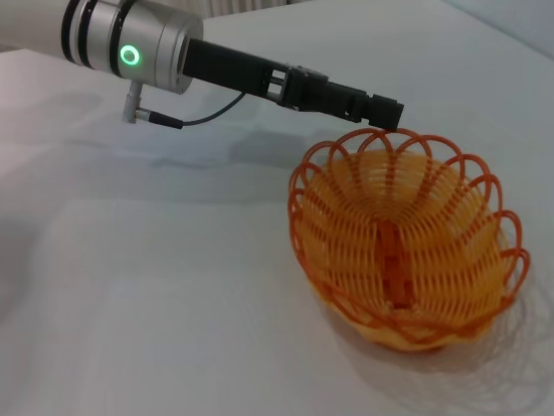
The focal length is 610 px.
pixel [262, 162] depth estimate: 476mm
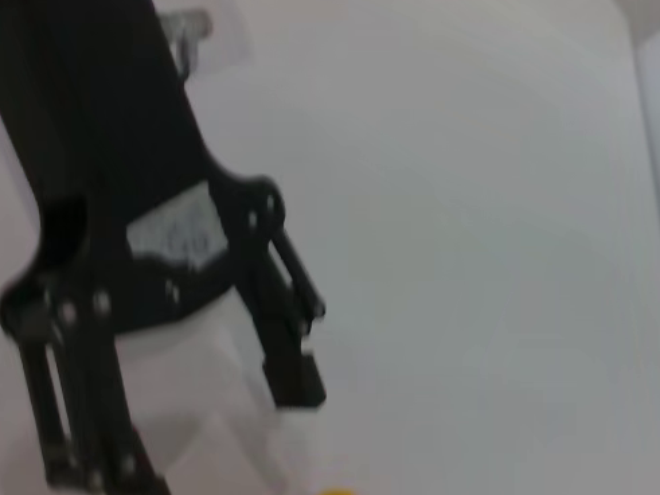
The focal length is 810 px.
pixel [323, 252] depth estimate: 350mm
